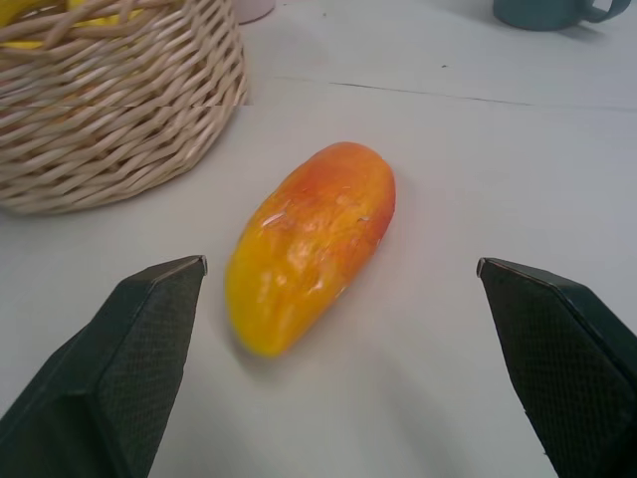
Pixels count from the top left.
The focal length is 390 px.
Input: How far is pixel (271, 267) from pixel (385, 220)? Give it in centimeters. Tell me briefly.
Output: Best guess: 6.0 cm.
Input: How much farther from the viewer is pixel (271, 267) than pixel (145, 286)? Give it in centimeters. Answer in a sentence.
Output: Pixel (271, 267) is farther by 8.6 cm.
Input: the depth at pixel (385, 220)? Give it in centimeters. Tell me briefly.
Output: Around 18.4 cm.
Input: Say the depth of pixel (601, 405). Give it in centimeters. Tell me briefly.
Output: 6.0 cm, roughly.
